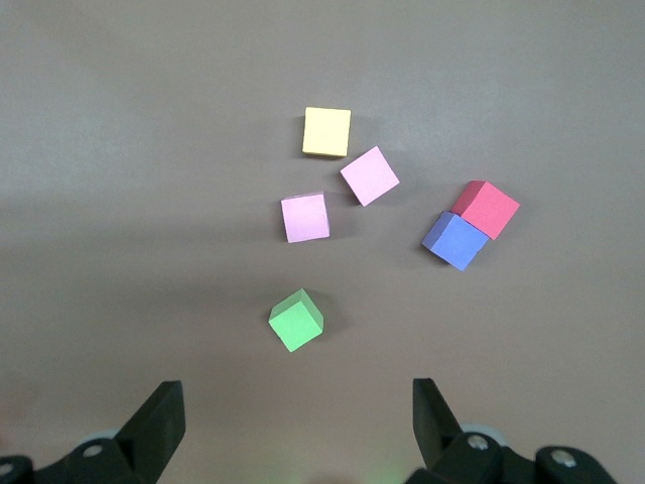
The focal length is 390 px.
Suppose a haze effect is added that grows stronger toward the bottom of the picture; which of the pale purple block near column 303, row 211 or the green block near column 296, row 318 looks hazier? The green block
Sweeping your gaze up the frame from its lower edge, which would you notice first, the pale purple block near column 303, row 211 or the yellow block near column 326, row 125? The pale purple block
